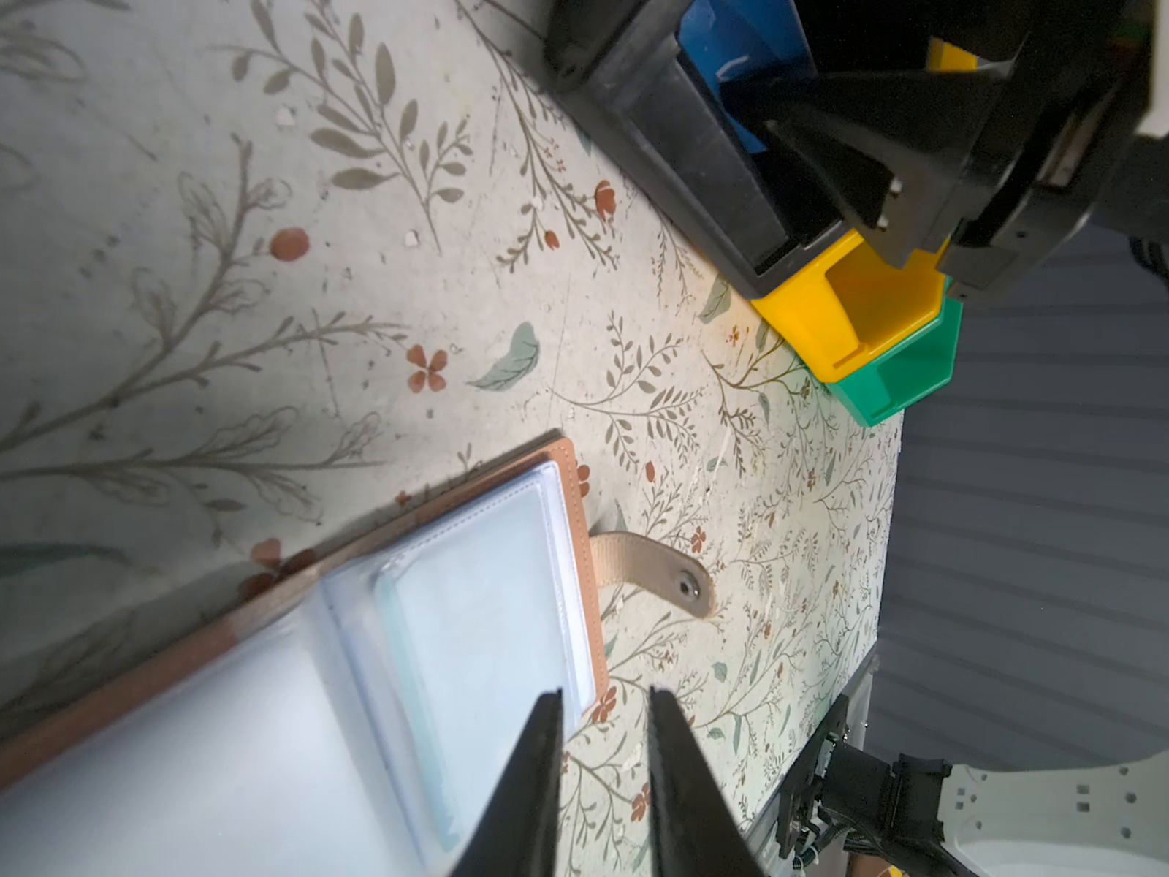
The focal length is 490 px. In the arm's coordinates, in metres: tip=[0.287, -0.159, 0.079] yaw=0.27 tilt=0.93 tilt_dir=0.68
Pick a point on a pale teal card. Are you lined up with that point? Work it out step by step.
Pale teal card: pixel (485, 608)
Where the gripper would land, going straight down: (448, 628)
Offset right in the image ≈ 0.011 m
Offset up in the image ≈ 0.001 m
Image right, in the arm's axes = (cos(yaw), sin(yaw)) = (cos(0.27), sin(0.27)) = (0.964, 0.267)
Image up, in the arm's axes = (-sin(yaw), cos(yaw)) = (-0.267, 0.964)
Move = offset right · image right + offset up · image up = 0.011 · (0.964, 0.267) + 0.001 · (-0.267, 0.964) = (0.010, 0.004) m
New position = tip + move = (0.287, -0.159) + (0.010, 0.004) = (0.297, -0.155) m
Distance to move = √(0.010² + 0.004²) = 0.011 m
Lined up (within 0.02 m)? 0.011 < 0.02, so yes
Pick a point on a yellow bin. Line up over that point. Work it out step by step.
Yellow bin: pixel (812, 320)
Where the gripper would land, going straight down: (448, 628)
Offset right in the image ≈ 0.191 m
Offset up in the image ≈ 0.083 m
Image right, in the arm's axes = (cos(yaw), sin(yaw)) = (cos(0.27), sin(0.27)) = (0.964, 0.267)
Image up, in the arm's axes = (-sin(yaw), cos(yaw)) = (-0.267, 0.964)
Move = offset right · image right + offset up · image up = 0.191 · (0.964, 0.267) + 0.083 · (-0.267, 0.964) = (0.162, 0.131) m
New position = tip + move = (0.287, -0.159) + (0.162, 0.131) = (0.449, -0.028) m
Distance to move = √(0.162² + 0.131²) = 0.208 m
Already lined up (within 0.02 m)? 0.208 ≥ 0.02, so no
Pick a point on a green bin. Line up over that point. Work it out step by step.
Green bin: pixel (903, 371)
Where the gripper would land, going straight down: (448, 628)
Offset right in the image ≈ 0.376 m
Offset up in the image ≈ 0.057 m
Image right, in the arm's axes = (cos(yaw), sin(yaw)) = (cos(0.27), sin(0.27)) = (0.964, 0.267)
Image up, in the arm's axes = (-sin(yaw), cos(yaw)) = (-0.267, 0.964)
Move = offset right · image right + offset up · image up = 0.376 · (0.964, 0.267) + 0.057 · (-0.267, 0.964) = (0.347, 0.155) m
New position = tip + move = (0.287, -0.159) + (0.347, 0.155) = (0.634, -0.004) m
Distance to move = √(0.347² + 0.155²) = 0.380 m
Already lined up (within 0.02 m)? 0.380 ≥ 0.02, so no
